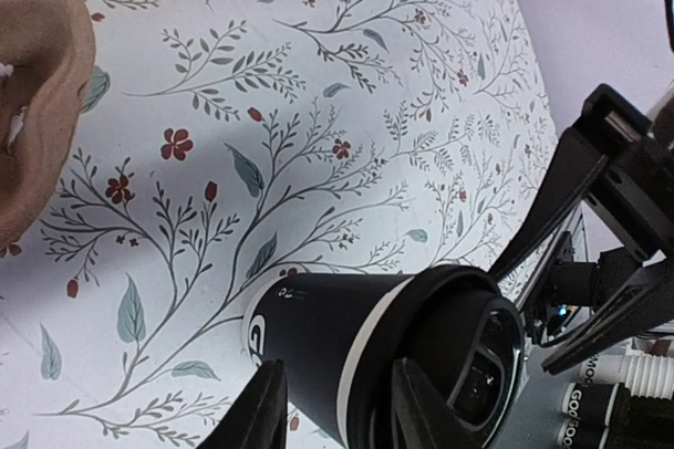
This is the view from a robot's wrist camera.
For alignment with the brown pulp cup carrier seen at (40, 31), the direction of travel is left.
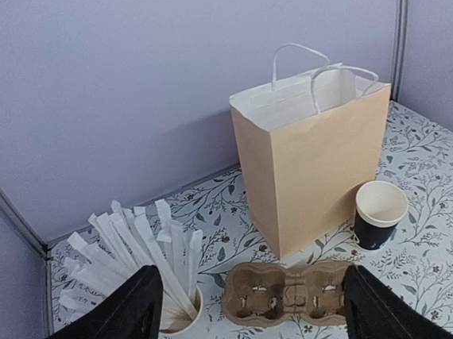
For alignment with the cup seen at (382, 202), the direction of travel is right.
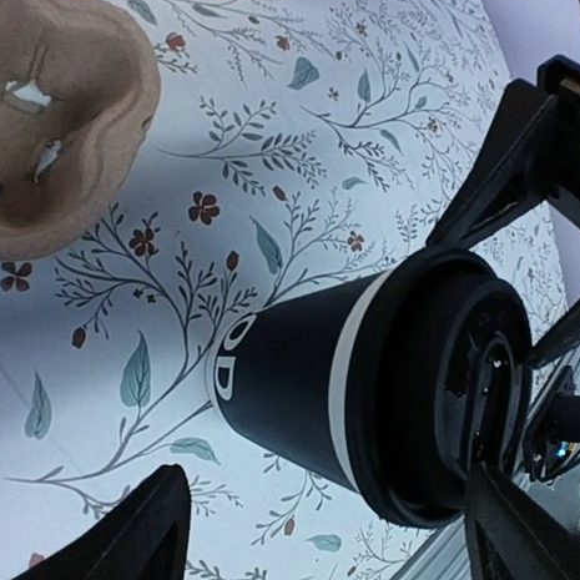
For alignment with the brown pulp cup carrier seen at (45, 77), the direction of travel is left.
